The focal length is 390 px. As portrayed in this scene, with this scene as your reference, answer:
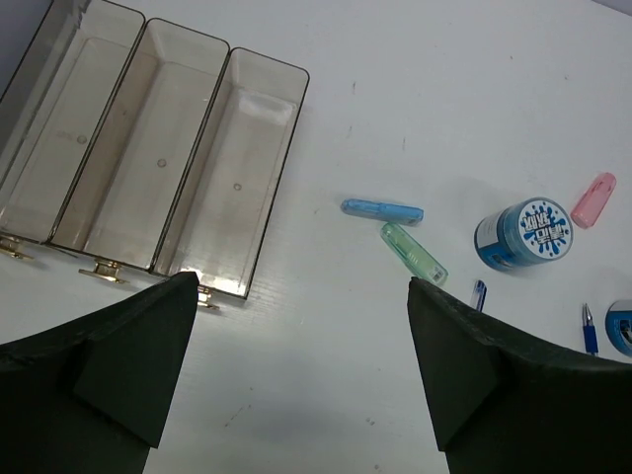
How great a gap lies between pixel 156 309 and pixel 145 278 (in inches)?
10.60

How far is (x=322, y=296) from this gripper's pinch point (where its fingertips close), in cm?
23.9

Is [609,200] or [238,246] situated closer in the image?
[238,246]

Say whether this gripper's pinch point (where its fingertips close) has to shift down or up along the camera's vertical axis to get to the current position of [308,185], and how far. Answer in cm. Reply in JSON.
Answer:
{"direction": "up", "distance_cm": 7.5}

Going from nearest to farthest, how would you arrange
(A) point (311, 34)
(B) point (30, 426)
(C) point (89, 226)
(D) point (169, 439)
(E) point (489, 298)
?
(B) point (30, 426), (D) point (169, 439), (C) point (89, 226), (E) point (489, 298), (A) point (311, 34)

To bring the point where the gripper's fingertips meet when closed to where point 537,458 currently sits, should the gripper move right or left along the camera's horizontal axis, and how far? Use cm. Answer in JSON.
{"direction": "right", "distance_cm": 4.4}

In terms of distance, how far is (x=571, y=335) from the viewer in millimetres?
428

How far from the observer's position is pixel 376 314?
0.392m

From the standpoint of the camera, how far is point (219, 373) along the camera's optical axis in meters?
0.353

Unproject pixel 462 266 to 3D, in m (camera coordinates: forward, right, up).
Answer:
(0.421, 0.159, -0.028)

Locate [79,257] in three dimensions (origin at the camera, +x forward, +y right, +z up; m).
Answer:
(0.335, -0.206, -0.015)

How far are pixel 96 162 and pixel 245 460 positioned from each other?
29.8 centimetres

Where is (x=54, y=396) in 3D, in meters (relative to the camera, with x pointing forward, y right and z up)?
(0.070, -0.048, -0.028)

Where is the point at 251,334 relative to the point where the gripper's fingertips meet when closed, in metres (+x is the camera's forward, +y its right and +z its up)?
(0.216, -0.055, -0.072)

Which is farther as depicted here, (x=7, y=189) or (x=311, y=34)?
(x=311, y=34)

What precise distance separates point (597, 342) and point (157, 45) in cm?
57.1

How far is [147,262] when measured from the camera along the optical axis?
36.1 centimetres

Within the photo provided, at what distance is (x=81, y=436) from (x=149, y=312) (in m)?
0.036

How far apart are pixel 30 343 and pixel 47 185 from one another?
0.346 m

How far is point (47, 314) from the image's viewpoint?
338 millimetres

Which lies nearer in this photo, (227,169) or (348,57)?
(227,169)

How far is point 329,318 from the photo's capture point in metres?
0.382

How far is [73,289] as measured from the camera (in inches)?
13.61

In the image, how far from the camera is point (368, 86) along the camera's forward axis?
0.447 meters

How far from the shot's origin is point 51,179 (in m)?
0.360

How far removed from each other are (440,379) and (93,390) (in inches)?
3.42

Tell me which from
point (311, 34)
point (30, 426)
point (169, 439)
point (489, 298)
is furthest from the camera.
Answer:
point (311, 34)
